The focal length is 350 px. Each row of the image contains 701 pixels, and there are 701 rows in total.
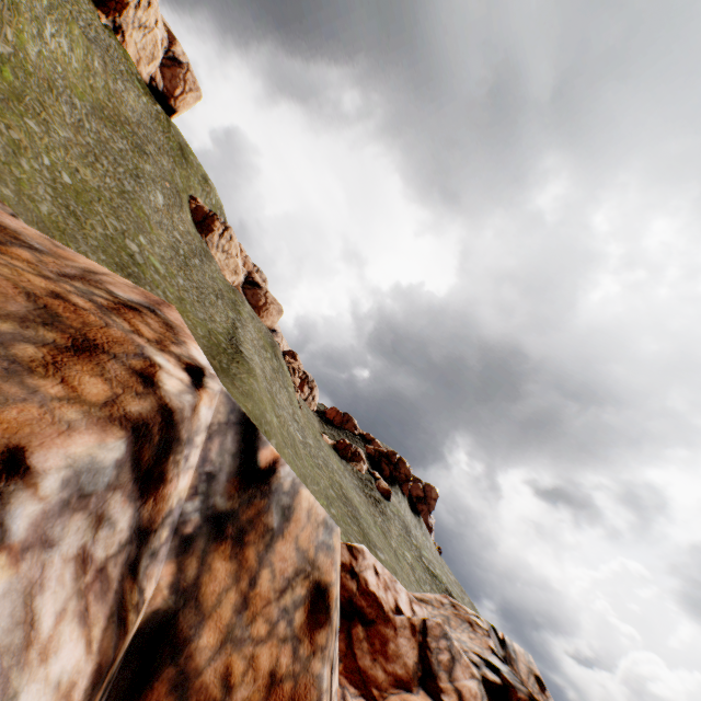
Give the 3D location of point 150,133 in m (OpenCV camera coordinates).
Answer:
(-30.73, -33.42, 53.88)

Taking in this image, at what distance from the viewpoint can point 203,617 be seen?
3303 millimetres

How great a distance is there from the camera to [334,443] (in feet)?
191

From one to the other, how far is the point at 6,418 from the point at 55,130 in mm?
35735

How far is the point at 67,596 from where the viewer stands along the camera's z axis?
1971 mm

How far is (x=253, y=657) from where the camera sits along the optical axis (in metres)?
3.61

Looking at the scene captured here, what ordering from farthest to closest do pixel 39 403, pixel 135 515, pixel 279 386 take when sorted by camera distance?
pixel 279 386 > pixel 135 515 > pixel 39 403

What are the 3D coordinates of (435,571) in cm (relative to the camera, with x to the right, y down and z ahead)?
(1153, 2997, 4759)

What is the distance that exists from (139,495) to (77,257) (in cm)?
302

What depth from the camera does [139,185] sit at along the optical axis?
3691cm

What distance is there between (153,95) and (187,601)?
86.6 metres

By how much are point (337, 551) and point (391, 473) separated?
61.2m

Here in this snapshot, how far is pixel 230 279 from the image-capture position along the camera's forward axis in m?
57.0

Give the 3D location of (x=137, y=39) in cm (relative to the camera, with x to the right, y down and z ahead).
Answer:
(-3620, -5277, 5956)

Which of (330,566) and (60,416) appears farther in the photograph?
(330,566)

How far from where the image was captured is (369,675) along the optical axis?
9250mm

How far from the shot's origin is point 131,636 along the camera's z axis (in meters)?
2.77

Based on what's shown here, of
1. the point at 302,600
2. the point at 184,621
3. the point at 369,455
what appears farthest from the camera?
the point at 369,455

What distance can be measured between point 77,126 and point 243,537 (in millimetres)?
40962

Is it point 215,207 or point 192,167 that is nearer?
point 192,167

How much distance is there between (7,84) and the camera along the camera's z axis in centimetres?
2256

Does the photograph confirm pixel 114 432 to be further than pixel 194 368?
No

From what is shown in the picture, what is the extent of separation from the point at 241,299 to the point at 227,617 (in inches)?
2177
